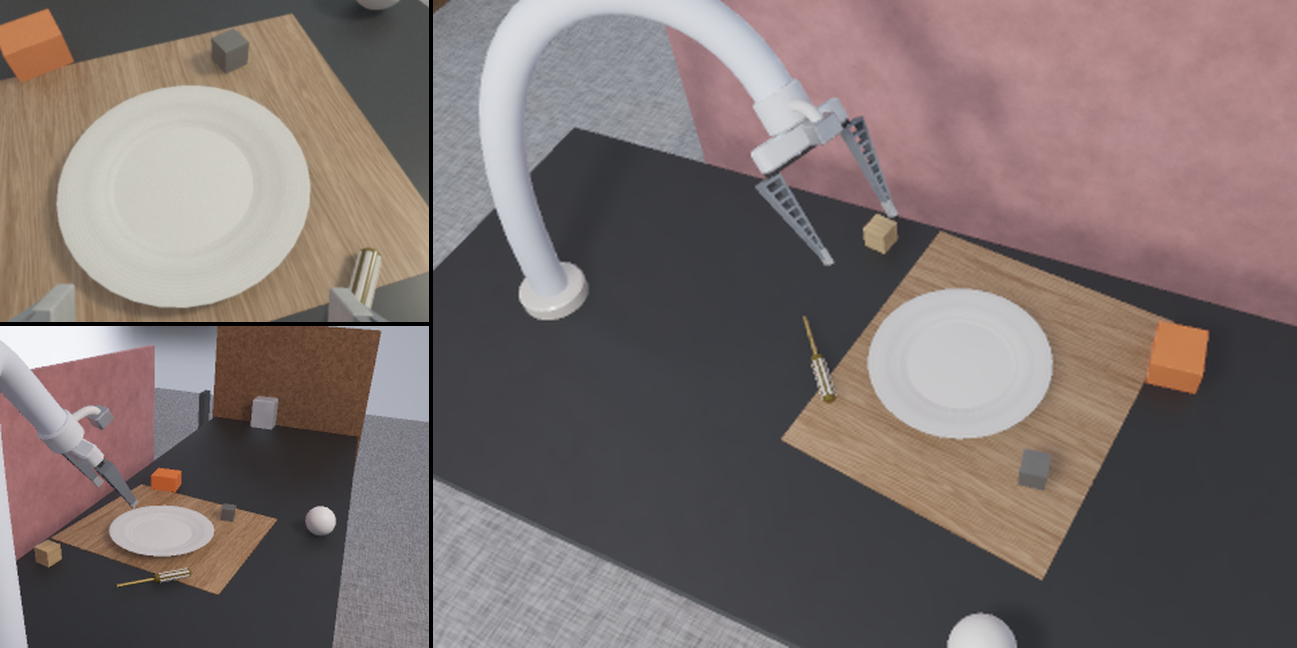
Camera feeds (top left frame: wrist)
Distance of the screwdriver at (364,293) from the lens?
25.7cm
Tell me the distance from the camera to the plate at (183,196).
31.8cm
How far is the screwdriver at (364,293) located from the block at (229,51)?
26.6cm
distance the plate at (183,196) and the box at (33,45)
24.6cm
Distance of point (36,123) relative to point (364,181)?
33.8cm
